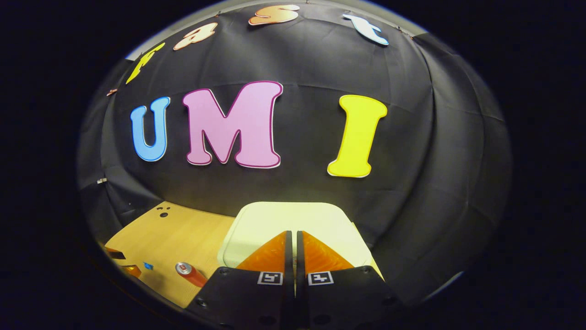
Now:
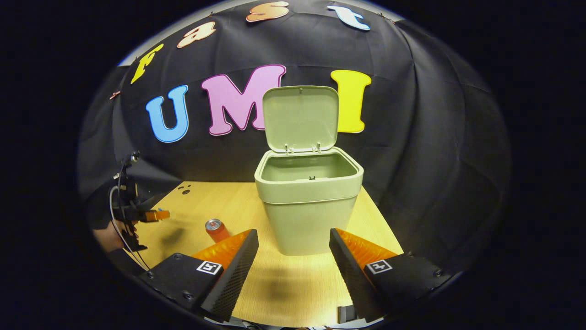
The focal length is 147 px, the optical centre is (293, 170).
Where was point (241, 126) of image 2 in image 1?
[222, 159]
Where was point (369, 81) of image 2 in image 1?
[384, 112]
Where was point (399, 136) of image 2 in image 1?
[407, 178]
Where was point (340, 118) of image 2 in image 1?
[343, 158]
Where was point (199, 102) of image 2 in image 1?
[180, 120]
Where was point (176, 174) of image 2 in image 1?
[157, 193]
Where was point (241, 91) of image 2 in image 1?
[225, 114]
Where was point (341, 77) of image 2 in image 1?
[351, 104]
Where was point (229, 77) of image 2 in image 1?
[213, 93]
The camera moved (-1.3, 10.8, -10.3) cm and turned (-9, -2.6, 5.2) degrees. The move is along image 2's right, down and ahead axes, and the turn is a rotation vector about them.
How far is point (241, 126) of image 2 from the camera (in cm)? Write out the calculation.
Same point in image 1: (222, 159)
Lens distortion: too large to triangulate
Depth ~ 57.2 cm
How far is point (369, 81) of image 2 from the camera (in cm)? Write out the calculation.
Same point in image 1: (384, 112)
Lens distortion: too large to triangulate
Depth ~ 42.8 cm
